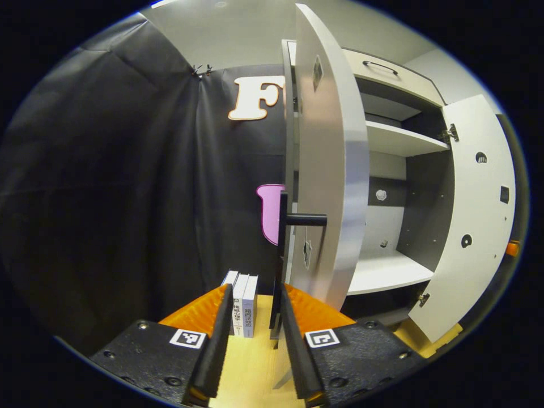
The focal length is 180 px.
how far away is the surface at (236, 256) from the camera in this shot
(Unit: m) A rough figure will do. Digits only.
0.28
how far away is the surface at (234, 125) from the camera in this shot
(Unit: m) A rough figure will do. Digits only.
0.26
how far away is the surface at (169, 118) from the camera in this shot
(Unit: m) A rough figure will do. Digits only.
0.23
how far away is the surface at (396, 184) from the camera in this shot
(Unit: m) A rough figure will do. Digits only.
0.21
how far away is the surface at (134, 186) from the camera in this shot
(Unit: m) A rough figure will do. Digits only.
0.19
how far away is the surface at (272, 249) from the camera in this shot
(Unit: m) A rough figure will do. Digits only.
0.28
